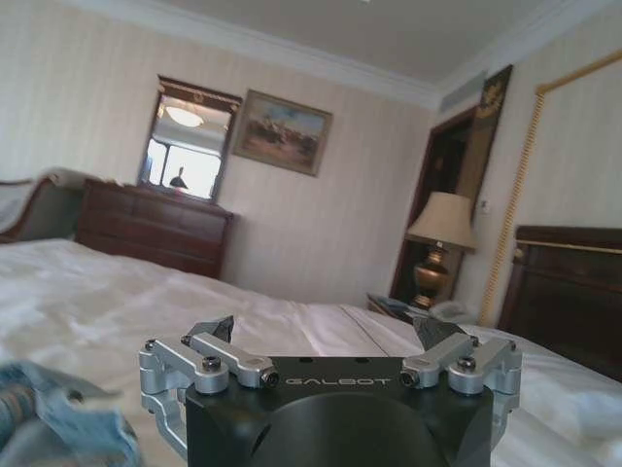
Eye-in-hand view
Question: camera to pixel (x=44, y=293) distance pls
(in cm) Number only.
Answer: 86.5

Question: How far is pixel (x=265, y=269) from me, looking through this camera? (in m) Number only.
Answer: 3.518

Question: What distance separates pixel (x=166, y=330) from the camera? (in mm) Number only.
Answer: 889

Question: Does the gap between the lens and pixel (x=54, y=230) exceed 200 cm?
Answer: yes

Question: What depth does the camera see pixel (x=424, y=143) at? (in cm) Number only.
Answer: 360.8

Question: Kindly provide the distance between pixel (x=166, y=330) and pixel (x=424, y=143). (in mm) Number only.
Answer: 3266

